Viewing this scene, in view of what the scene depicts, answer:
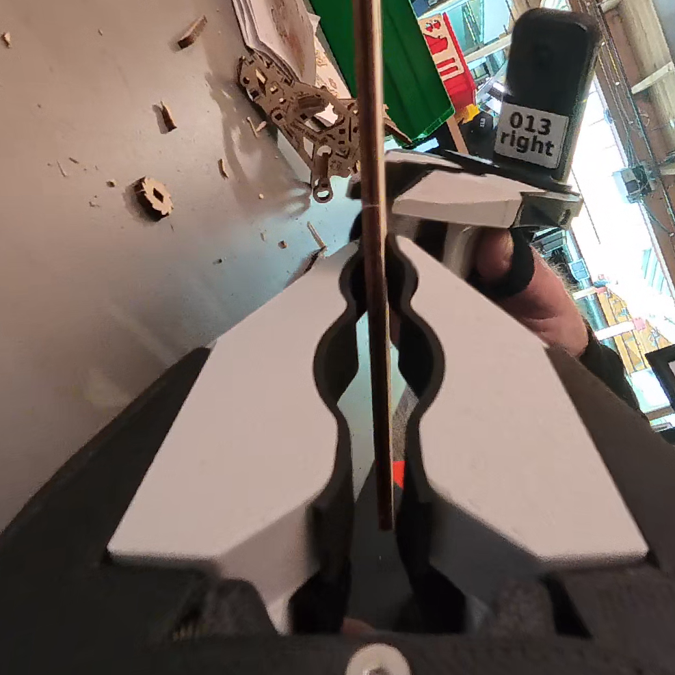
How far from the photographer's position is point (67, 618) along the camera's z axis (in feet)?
0.205

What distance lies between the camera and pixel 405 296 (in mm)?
112

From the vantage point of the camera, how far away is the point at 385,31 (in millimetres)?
589

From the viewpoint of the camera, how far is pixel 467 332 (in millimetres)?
97

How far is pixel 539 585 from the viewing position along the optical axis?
0.062 meters

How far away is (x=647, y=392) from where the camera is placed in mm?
3700

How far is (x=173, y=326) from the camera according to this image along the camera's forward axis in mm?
181

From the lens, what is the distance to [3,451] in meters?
0.118
